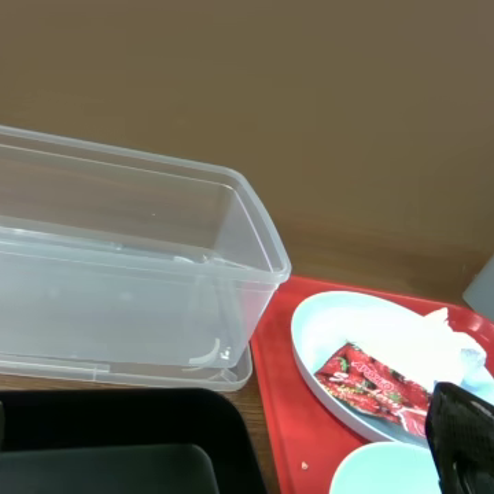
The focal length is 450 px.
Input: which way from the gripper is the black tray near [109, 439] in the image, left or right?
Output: Left
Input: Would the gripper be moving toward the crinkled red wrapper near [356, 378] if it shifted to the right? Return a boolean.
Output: True
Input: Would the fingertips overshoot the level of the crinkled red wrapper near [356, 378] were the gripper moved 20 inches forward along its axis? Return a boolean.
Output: True
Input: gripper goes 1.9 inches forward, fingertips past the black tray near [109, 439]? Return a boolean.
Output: False
